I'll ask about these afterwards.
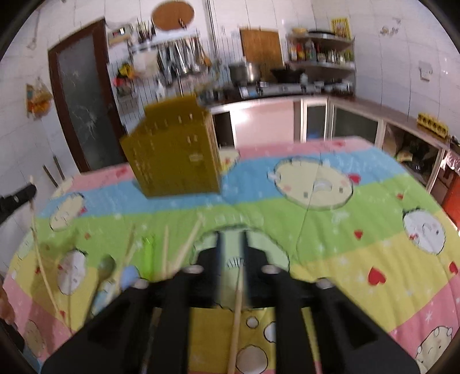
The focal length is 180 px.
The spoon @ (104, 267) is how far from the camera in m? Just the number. 0.189
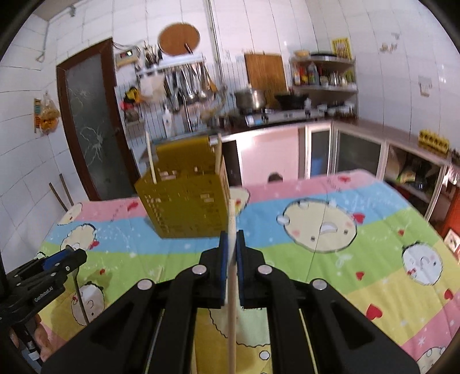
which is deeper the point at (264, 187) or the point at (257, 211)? point at (264, 187)
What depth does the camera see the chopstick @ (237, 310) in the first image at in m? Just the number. 0.143
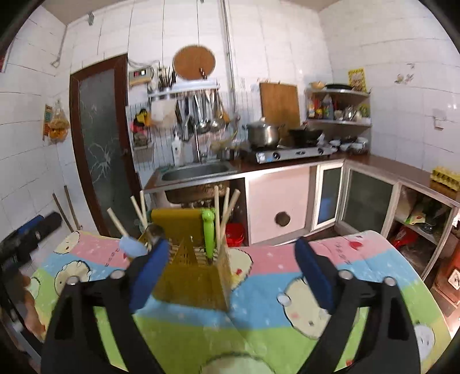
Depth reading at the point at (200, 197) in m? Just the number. 1.113
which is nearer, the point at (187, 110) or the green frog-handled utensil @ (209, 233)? green frog-handled utensil @ (209, 233)
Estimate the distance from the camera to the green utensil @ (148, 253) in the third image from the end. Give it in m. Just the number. 0.207
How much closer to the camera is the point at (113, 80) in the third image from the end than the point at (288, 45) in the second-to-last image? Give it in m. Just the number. 0.366
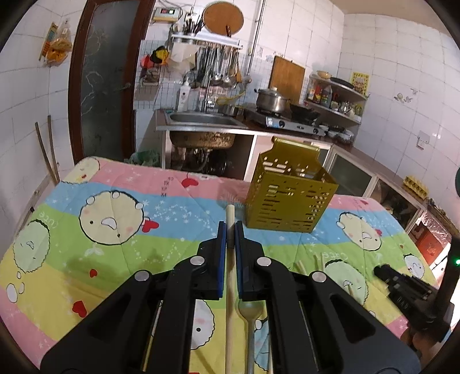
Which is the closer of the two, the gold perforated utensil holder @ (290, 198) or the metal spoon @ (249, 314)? metal spoon
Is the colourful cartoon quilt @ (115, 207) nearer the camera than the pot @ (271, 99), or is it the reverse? colourful cartoon quilt
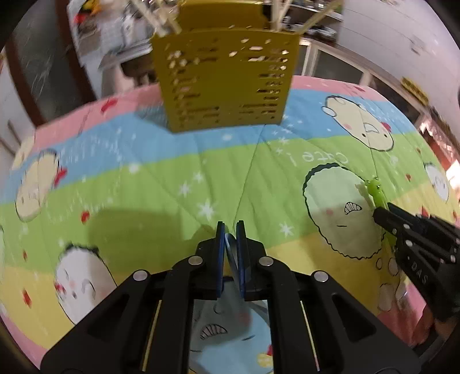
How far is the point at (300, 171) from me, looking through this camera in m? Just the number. 0.180
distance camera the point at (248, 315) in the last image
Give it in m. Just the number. 0.107
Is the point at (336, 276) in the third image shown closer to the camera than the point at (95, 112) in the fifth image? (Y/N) Y
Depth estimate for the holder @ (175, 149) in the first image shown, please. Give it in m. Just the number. 0.260
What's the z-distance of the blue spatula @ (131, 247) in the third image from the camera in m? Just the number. 0.240
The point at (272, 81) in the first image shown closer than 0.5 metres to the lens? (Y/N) N
